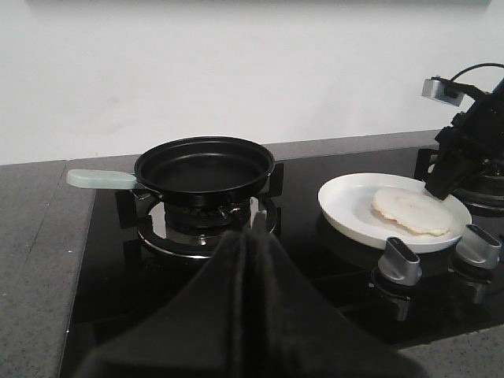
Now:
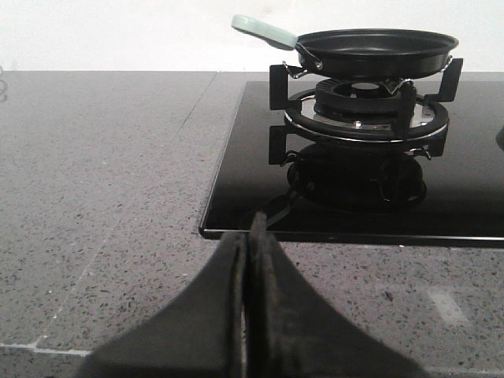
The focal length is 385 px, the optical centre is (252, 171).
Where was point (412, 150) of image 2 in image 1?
hidden
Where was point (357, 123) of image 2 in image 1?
[202, 237]
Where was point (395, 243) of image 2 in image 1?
out of view
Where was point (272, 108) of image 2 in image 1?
[123, 227]
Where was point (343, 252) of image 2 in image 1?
out of view
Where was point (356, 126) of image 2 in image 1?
[201, 241]
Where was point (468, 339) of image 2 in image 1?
out of view
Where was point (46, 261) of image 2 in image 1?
out of view
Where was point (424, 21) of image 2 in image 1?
[258, 104]
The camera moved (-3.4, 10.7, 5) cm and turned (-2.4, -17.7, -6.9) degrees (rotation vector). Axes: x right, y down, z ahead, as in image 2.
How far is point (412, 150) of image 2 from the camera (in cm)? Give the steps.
In image 1: hidden, so can't triangulate
Estimated depth ≈ 36.6 cm
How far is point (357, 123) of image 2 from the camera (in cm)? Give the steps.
In image 1: (202, 237)
Lens distortion: small
Without the rotation = (202, 237) rotated by (2.4, 17.7, 6.9) degrees = (315, 221)
Disparity in y = 221 - 123 = 98 px
Pixels from centre = 221 - 171 = 50 px
Depth = (focal length · move down - pixels from centre · move ahead) / disparity = (385 · 10.7 - 50 · 5) / 98 = (4119.5 - 250) / 98 = 3869.5 / 98 = 39.5 cm
